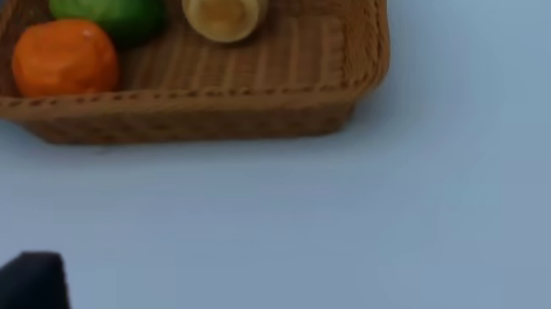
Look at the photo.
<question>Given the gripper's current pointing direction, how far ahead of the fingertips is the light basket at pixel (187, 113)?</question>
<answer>Around 14.7in forward.</answer>
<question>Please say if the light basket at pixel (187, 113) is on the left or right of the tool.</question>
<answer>Left, that's it.</answer>
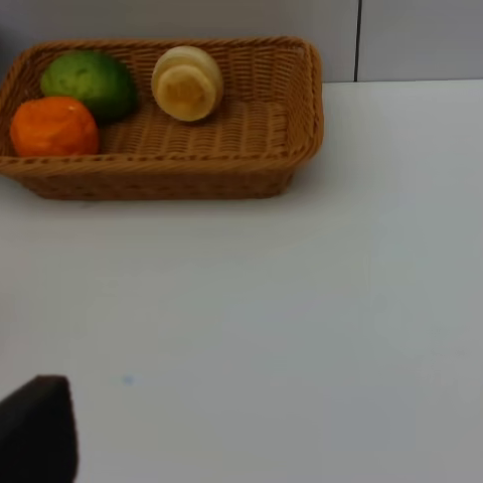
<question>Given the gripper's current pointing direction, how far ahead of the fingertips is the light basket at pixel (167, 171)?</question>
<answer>Around 14.9in forward.</answer>
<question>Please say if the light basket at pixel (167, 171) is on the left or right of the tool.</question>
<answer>Left, that's it.</answer>
